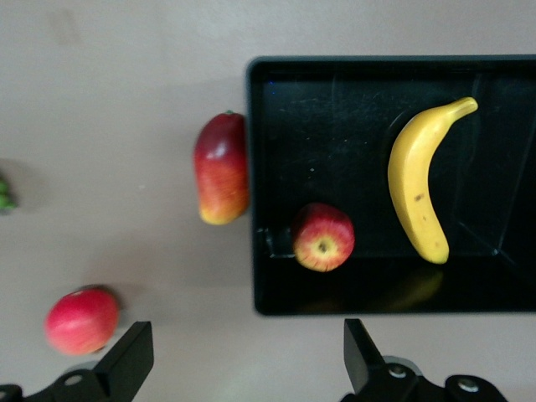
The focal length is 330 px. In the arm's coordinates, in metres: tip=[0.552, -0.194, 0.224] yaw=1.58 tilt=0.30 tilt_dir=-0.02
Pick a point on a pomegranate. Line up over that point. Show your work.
Pomegranate: pixel (80, 319)
Where the gripper would land: (260, 206)
Offset right in the picture ~ -0.217 m
Offset up in the picture ~ -0.144 m
Picture right, in the arm's axes = (cos(yaw), sin(yaw)) = (cos(1.58), sin(1.58)) = (-0.009, 1.000)
Picture up, in the arm's axes = (-sin(yaw), cos(yaw)) = (-1.000, -0.009)
Move = offset right * picture right + offset up * picture up = -0.217 * (-0.009, 1.000) + (-0.144) * (-1.000, -0.009) = (0.146, -0.216) m
New position = tip + move = (0.552, -0.194) + (0.146, -0.216) = (0.698, -0.410) m
Distance to move = sqrt(0.146**2 + (-0.216)**2) = 0.261 m
Lined up before moving (within 0.02 m)? 0.261 >= 0.02, so no
